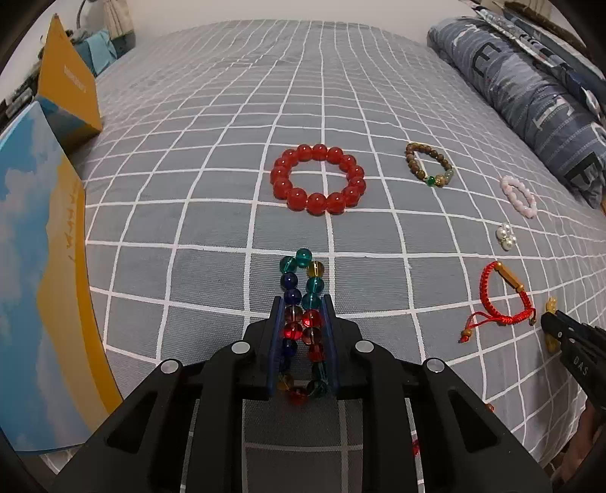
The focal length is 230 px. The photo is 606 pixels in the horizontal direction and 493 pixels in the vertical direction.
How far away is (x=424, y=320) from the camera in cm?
12.0

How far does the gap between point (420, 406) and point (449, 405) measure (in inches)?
0.53

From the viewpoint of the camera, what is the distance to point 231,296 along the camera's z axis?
0.122 m

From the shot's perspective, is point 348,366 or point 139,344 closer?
point 348,366

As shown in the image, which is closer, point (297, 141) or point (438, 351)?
point (438, 351)

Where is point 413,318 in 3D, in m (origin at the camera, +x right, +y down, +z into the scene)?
(0.066, 0.041, 0.120)

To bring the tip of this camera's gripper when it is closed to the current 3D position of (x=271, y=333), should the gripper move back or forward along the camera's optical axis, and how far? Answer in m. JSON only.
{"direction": "back", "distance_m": 0.047}

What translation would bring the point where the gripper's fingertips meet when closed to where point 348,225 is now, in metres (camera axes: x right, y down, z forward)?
(0.031, -0.050, 0.020)

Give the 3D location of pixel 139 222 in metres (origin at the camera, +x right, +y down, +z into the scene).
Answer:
(-0.119, -0.019, 0.141)

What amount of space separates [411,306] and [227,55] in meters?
0.675

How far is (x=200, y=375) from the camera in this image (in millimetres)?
65

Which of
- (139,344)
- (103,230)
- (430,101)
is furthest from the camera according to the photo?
(430,101)

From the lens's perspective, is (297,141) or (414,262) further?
(297,141)

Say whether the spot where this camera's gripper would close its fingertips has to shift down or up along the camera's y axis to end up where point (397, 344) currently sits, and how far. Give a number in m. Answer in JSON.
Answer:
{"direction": "down", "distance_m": 0.018}

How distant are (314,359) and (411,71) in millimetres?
731

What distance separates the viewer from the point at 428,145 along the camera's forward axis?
22.1cm

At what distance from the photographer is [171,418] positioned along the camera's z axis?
44 millimetres

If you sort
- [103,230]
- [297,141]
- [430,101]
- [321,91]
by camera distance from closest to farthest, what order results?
1. [103,230]
2. [297,141]
3. [321,91]
4. [430,101]

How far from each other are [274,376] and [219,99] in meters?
0.325

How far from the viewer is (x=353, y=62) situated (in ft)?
1.430

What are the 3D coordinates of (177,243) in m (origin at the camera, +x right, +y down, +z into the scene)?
(-0.079, -0.004, 0.135)

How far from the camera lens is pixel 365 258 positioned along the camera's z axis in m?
0.139

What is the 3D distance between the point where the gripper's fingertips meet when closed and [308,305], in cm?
1.9

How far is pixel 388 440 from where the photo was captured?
0.125ft

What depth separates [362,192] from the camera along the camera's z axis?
6.49 inches

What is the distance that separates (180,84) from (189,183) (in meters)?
0.332

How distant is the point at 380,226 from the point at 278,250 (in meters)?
0.071
